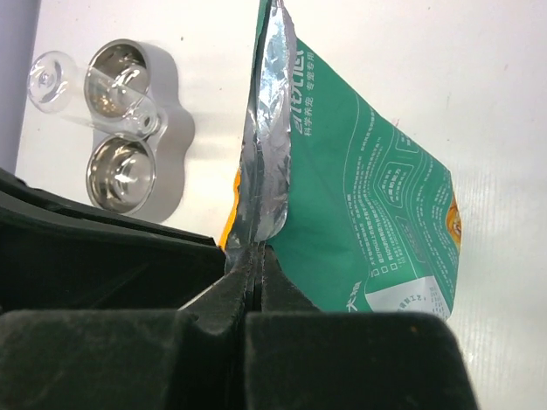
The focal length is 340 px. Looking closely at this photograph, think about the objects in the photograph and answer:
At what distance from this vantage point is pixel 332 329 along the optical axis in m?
0.033

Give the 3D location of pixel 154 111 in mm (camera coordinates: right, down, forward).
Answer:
(-172, -135, 494)

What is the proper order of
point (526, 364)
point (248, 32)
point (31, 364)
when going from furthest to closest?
1. point (248, 32)
2. point (526, 364)
3. point (31, 364)

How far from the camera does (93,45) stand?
0.628 m

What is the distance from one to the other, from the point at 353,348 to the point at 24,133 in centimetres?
82.5

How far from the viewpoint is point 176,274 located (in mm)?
136

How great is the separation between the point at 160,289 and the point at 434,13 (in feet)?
1.599

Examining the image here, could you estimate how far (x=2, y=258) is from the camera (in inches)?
3.90

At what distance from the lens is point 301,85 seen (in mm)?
160

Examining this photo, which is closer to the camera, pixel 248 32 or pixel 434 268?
pixel 434 268

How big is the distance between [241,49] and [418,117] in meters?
0.283

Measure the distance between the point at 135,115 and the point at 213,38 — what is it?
7.24 inches

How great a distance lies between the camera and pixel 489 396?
39.0cm

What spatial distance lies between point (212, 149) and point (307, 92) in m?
0.386

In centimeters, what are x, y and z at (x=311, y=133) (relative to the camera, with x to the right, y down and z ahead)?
(1.9, -3.5, 17.0)

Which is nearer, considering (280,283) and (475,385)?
(280,283)

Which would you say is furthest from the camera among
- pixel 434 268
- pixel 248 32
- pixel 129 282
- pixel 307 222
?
pixel 248 32

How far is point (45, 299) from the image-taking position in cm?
10.8

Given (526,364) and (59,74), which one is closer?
(59,74)

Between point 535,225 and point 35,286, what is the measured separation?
469 mm

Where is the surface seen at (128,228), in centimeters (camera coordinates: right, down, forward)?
(-5.3, 0.9, 12.5)

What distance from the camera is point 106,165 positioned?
538 mm

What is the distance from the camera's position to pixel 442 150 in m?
0.426
